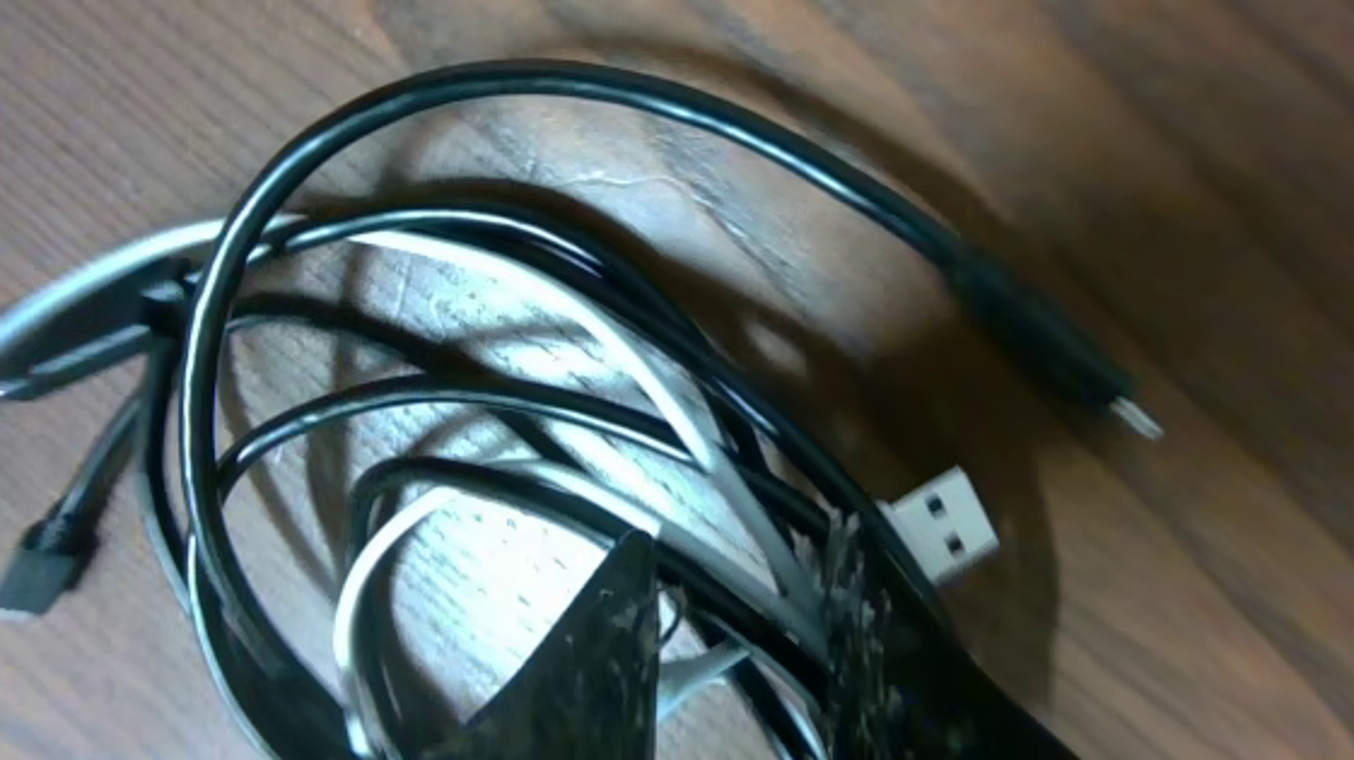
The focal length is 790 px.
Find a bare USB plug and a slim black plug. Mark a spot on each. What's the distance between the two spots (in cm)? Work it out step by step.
Bare USB plug: pixel (947, 524), depth ≈ 10.4 cm
Slim black plug: pixel (1055, 365), depth ≈ 10.1 cm
Gap across the image ≈ 2.5 cm
Depth gap = 10.4 - 10.1 = 0.3 cm
Distance = sqrt(gap across the image^2 + depth gap^2) = sqrt(2.5^2 + 0.3^2) = 2.5 cm
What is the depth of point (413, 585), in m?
0.142
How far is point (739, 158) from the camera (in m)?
0.107
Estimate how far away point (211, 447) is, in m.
0.119
